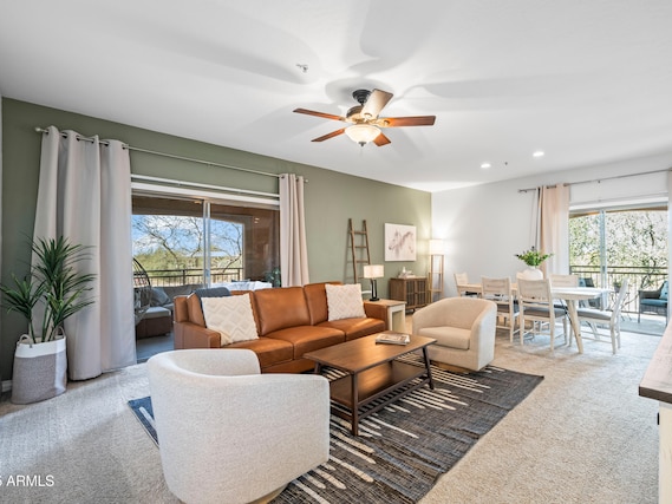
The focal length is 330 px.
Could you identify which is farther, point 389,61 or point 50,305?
point 50,305

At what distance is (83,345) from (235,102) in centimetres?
285

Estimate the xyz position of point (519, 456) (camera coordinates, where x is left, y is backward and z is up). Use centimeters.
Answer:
(-112, -198, -125)

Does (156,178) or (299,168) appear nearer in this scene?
(156,178)

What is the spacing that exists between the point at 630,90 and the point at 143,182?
5.06m

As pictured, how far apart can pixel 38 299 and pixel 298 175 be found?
349 cm

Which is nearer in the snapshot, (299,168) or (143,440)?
(143,440)

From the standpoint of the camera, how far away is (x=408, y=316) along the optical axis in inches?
254

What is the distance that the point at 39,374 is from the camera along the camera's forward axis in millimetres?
2898

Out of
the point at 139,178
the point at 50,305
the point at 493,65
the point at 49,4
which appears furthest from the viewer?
the point at 139,178

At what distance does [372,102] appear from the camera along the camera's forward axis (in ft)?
8.60

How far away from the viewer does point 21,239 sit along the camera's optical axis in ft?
10.8

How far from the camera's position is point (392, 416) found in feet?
8.18

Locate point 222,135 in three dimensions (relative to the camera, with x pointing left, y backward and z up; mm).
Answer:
(1399, -4150, 1446)

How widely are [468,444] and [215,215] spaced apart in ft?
12.9

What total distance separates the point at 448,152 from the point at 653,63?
95.0 inches

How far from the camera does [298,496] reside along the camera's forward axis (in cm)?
171

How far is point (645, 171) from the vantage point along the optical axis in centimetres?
478

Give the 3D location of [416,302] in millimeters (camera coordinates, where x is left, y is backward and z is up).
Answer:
(-1664, -6778, -1052)

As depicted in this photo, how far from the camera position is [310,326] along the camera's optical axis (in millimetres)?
3840

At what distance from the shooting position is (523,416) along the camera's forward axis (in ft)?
8.08

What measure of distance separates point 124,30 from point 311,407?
2.67 meters

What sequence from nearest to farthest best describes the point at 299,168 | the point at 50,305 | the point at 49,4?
the point at 49,4 → the point at 50,305 → the point at 299,168
